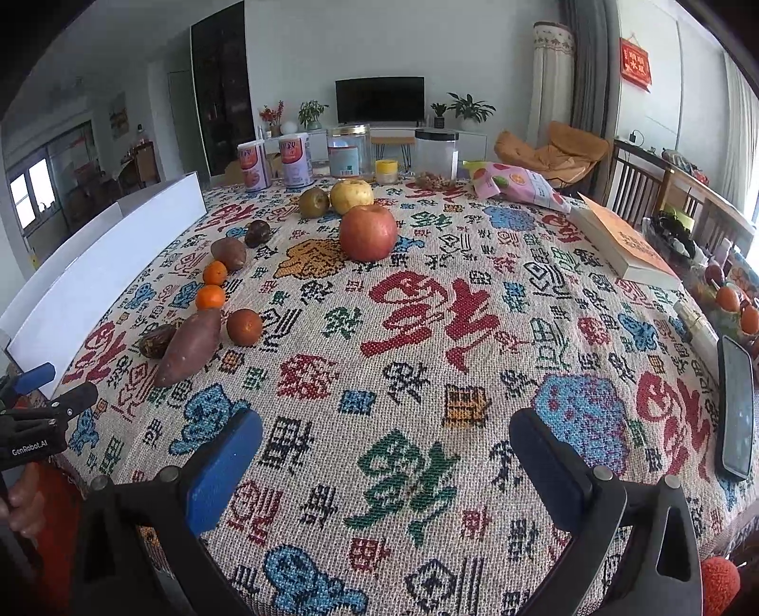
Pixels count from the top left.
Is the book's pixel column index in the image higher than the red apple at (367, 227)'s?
yes

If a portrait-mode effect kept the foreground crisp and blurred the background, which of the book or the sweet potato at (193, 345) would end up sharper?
the sweet potato

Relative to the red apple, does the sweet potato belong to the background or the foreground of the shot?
the foreground

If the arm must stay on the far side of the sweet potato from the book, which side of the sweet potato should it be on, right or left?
left

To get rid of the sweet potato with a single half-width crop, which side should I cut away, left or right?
left

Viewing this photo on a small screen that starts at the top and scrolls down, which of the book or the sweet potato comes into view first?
the book

